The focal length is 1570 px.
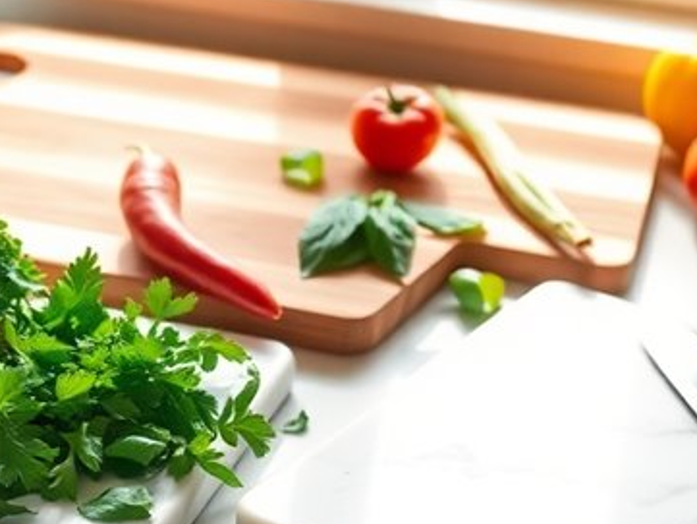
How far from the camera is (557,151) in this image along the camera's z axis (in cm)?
142

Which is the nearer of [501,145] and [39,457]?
[39,457]

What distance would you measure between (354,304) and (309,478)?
0.23 meters

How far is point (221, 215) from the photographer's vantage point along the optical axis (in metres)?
1.27

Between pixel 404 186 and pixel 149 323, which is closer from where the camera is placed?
pixel 149 323

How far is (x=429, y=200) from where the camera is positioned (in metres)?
1.33

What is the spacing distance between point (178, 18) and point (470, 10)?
0.98 feet

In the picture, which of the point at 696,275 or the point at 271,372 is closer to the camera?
the point at 271,372

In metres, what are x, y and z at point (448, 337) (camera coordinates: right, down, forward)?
(0.07, 0.06, 1.21)

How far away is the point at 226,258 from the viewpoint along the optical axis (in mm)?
1183

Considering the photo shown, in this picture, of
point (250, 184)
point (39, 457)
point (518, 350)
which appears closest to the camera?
point (39, 457)

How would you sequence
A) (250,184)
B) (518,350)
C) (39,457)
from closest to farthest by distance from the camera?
1. (39,457)
2. (518,350)
3. (250,184)

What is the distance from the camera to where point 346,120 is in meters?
1.47

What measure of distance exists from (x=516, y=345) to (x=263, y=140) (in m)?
0.38

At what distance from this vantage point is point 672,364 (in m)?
1.11

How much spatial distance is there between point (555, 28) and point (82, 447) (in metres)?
0.77

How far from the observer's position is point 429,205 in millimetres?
1320

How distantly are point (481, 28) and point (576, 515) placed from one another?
26.9 inches

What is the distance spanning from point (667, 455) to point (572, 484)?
8cm

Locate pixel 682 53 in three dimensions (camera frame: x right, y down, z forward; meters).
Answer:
(0.30, -0.19, 1.44)

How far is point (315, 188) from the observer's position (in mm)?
1338

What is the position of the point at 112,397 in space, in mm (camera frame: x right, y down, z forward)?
(-146, 84, 965)

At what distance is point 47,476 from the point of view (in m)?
0.93
